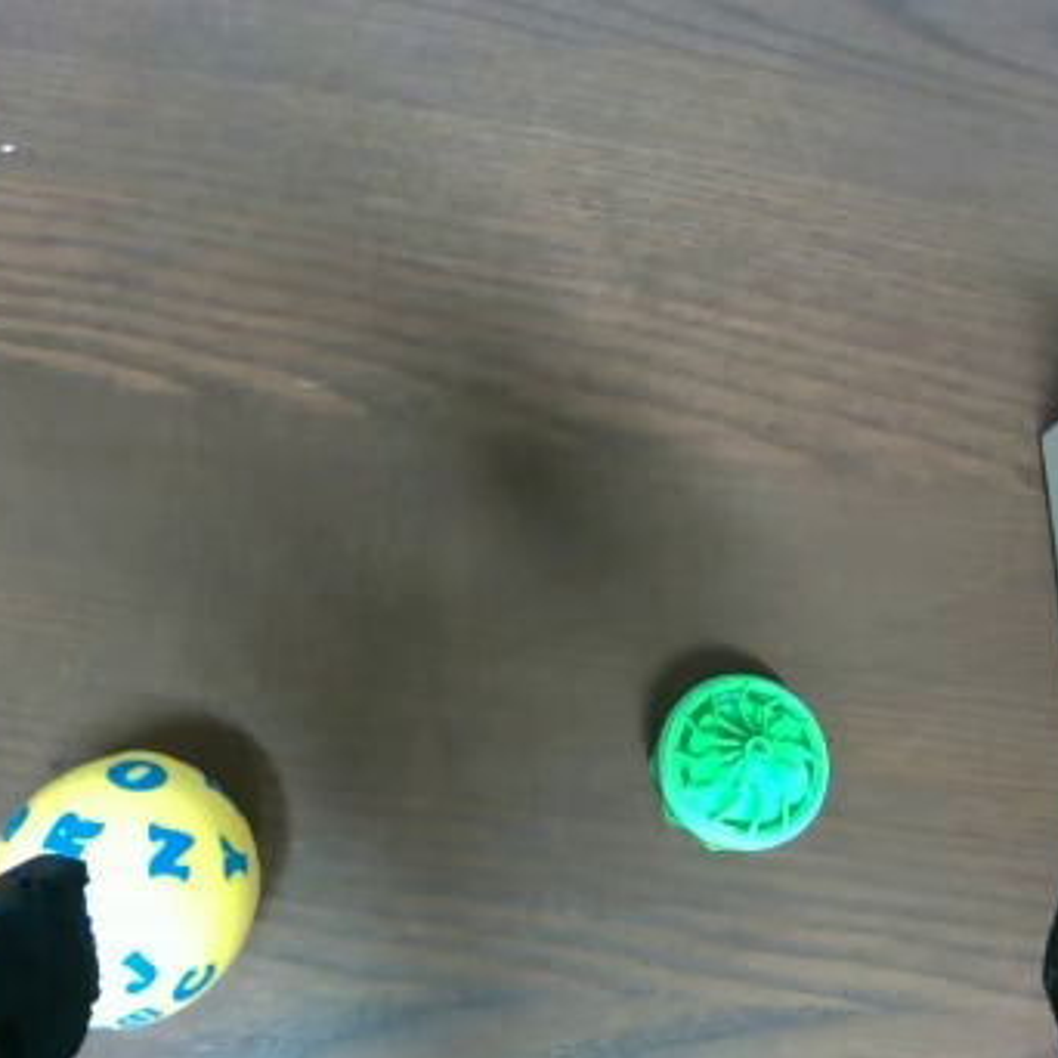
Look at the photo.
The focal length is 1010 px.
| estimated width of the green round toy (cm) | 5 |
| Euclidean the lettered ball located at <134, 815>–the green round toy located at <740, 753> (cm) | 17 |
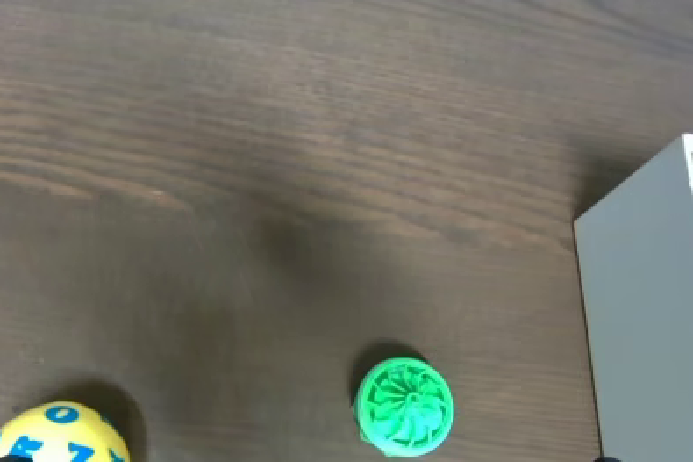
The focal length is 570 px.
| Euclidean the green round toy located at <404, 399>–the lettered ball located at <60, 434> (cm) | 17 |
